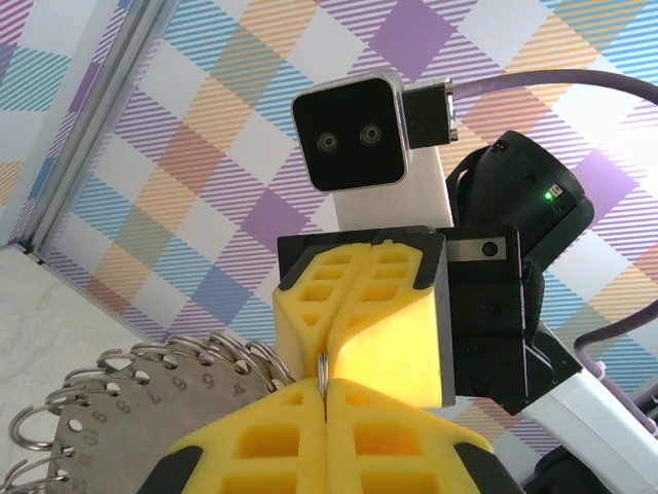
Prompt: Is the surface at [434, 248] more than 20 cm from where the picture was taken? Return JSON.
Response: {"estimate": false}

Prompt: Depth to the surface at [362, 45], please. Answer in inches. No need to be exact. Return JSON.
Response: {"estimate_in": 23}

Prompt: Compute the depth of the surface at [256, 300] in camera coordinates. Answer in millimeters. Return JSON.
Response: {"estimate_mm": 735}

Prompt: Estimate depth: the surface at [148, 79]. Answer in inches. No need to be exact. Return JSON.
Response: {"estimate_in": 25}

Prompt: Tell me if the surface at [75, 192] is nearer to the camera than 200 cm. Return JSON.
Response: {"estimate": true}

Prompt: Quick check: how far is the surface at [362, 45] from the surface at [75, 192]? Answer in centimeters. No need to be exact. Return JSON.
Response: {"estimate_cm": 55}

